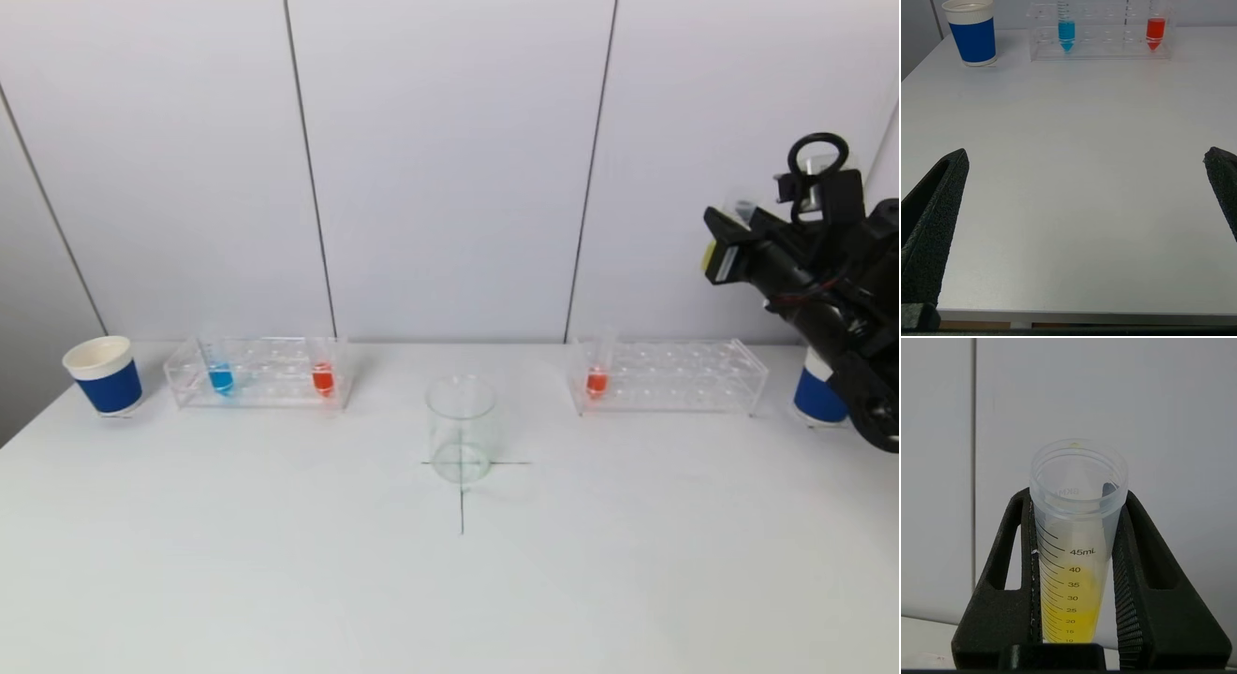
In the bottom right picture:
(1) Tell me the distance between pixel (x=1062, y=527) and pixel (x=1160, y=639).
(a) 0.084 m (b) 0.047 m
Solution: (b)
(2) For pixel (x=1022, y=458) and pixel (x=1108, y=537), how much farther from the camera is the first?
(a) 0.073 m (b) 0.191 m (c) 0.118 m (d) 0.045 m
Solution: (b)
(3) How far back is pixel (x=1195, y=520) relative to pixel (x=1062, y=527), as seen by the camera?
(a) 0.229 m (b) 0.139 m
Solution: (a)
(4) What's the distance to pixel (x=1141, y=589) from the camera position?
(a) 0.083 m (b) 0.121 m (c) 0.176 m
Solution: (a)
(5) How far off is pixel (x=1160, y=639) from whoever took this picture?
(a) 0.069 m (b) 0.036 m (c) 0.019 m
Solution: (a)
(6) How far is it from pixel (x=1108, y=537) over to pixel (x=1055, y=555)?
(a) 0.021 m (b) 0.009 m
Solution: (a)
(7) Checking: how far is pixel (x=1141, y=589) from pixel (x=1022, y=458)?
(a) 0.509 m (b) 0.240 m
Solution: (b)
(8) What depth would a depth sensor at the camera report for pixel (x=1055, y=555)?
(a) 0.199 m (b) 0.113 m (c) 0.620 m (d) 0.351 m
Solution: (b)
